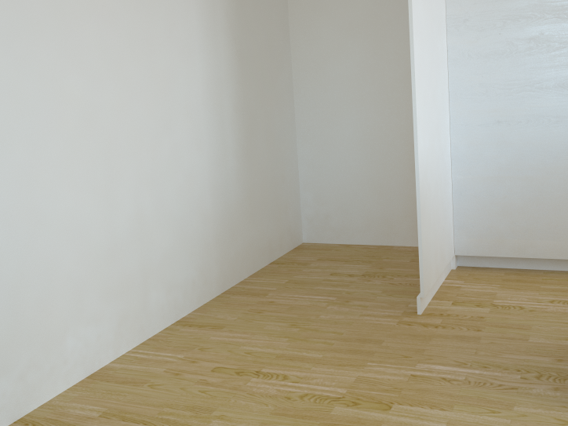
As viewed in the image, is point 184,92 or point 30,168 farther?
point 184,92

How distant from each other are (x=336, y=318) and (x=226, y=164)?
132 centimetres

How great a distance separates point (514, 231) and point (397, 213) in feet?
3.64

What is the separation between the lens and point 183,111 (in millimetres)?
4111

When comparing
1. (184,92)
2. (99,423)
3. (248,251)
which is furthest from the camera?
(248,251)

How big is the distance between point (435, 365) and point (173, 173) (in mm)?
1802

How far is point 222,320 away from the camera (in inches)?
159

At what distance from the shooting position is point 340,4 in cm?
535

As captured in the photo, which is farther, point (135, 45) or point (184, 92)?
point (184, 92)

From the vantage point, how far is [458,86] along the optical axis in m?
4.54

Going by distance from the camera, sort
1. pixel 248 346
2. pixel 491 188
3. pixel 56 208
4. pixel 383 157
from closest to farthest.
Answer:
pixel 56 208, pixel 248 346, pixel 491 188, pixel 383 157

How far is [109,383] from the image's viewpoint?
327 centimetres

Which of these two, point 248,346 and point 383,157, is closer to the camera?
point 248,346

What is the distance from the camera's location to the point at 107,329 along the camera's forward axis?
11.5 feet

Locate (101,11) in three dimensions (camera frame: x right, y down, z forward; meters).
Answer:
(-0.91, -1.00, 3.39)

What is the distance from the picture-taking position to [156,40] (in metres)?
3.83

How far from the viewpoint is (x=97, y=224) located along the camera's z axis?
340 cm

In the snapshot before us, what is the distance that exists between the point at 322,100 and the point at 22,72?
3.02 metres

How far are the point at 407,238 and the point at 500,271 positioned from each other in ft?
3.21

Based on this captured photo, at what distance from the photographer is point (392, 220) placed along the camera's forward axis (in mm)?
5523

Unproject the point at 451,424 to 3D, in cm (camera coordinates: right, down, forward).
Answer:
(64, 80, 270)

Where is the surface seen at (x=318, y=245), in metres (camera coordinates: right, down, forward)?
(0.29, 0.26, 5.75)

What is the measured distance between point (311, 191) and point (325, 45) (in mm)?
1197
